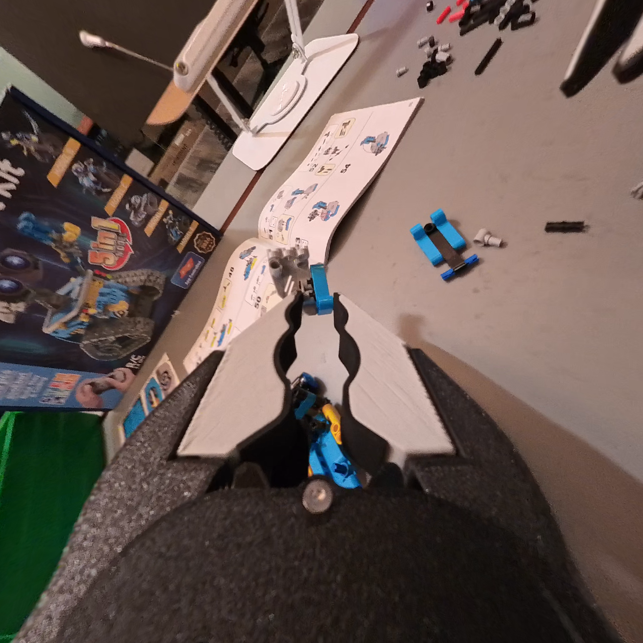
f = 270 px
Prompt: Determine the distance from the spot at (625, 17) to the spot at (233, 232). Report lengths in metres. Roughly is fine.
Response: Approximately 0.38 meters

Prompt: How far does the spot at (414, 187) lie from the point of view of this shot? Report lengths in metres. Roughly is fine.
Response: Approximately 0.23 meters

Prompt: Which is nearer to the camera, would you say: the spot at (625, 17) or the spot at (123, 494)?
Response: The spot at (123, 494)

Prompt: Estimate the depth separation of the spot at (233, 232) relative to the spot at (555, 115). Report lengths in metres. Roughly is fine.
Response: Approximately 0.21 meters

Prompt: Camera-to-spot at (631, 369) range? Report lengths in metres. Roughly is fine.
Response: Approximately 0.12 meters

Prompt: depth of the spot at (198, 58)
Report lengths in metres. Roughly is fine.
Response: Approximately 0.28 meters

